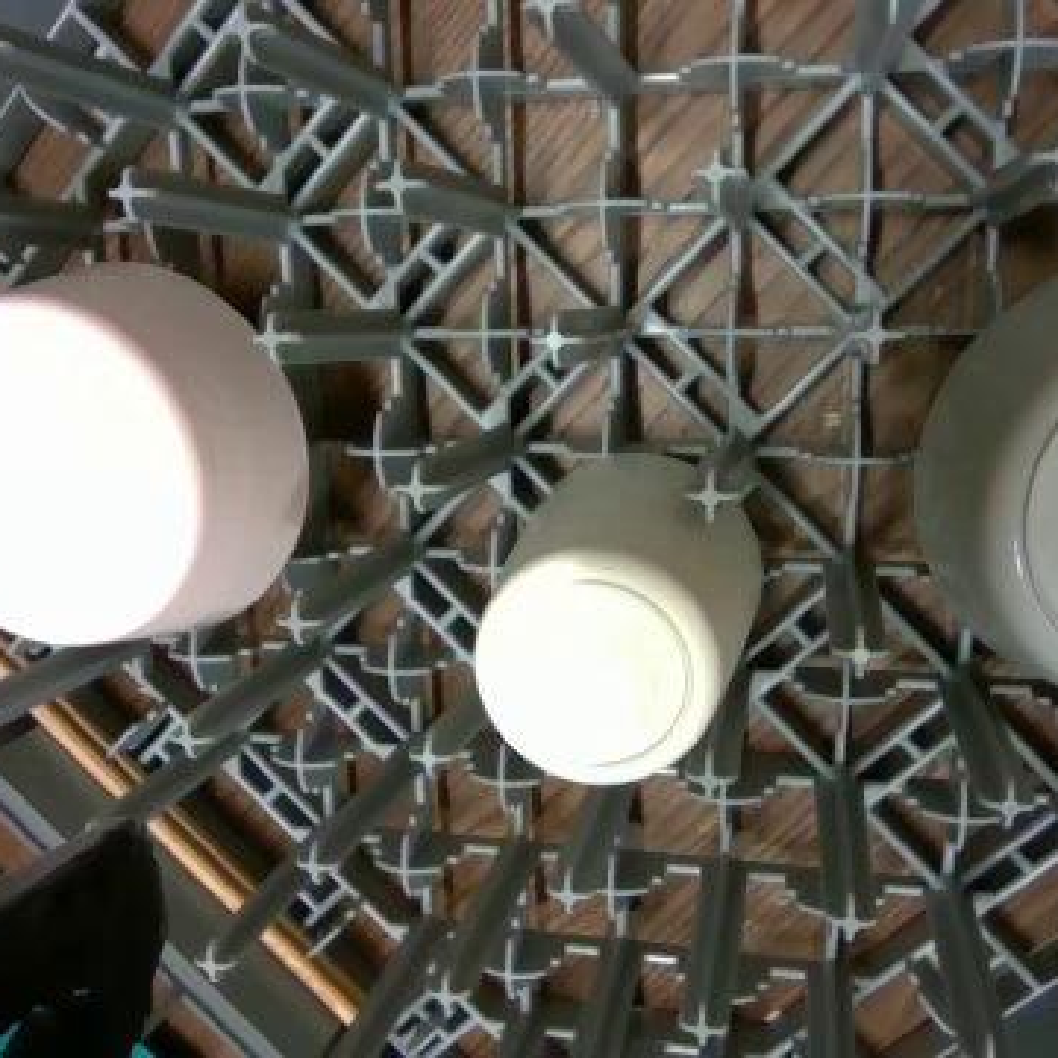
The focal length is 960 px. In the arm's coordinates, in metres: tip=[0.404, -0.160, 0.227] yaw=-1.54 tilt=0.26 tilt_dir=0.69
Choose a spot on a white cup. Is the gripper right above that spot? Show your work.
White cup: at (95, 415)
Going straight down, the gripper lands at: (710, 544)
Error right in the picture ≈ -0.164 m
Error up in the picture ≈ 0.027 m
Picture right, in the arm's axes = (cos(yaw), sin(yaw)) = (cos(-1.54), sin(-1.54)) = (0.031, -1.000)
Picture up, in the arm's axes = (-sin(yaw), cos(yaw)) = (1.000, 0.031)
Move = error right * picture right + error up * picture up = -0.164 * (0.031, -1.000) + 0.027 * (1.000, 0.031) = (0.022, 0.165) m
Target = tip + move = (0.404, -0.160) + (0.022, 0.165) = (0.426, 0.005) m
Distance to move = sqrt(0.022^2 + 0.165^2) = 0.166 m
Lined up (within 0.02 m)? 0.166 >= 0.02, so no
